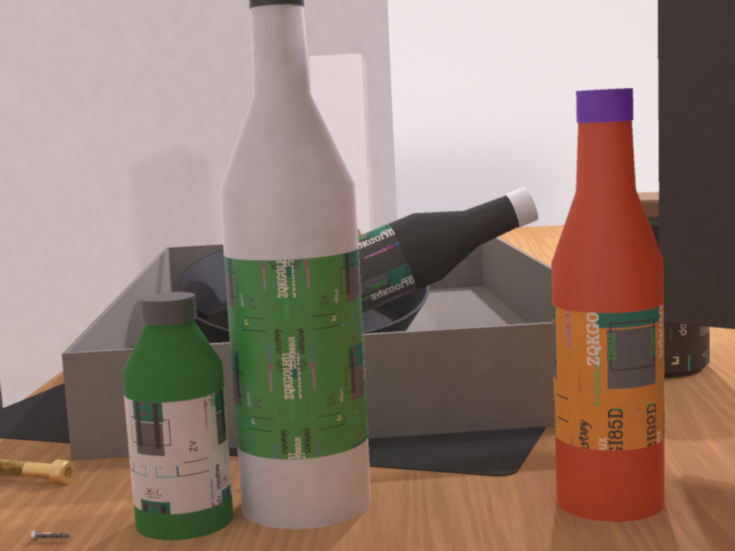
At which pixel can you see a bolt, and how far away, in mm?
(48, 536), 574 mm

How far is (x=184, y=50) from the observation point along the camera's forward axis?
4288 mm

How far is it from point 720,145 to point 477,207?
24.1 centimetres

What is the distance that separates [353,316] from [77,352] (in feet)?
0.750

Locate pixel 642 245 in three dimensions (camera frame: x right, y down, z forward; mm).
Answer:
(145, -16, 549)

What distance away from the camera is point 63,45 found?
3718mm

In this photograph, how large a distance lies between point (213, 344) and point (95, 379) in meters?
0.083

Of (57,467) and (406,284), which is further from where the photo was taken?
(406,284)

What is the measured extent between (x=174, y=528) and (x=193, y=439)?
0.165 ft

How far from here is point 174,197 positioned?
4265 mm

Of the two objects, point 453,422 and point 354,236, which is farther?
point 453,422

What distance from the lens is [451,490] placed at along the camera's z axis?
2.043 ft

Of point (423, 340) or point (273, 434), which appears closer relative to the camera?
point (273, 434)

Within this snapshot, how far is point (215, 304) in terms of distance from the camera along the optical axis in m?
1.027

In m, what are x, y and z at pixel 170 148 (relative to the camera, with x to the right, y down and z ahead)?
(-0.800, -0.517, 4.231)

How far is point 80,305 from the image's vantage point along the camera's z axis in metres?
3.828

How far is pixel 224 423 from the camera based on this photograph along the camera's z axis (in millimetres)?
581

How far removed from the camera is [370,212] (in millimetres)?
3204
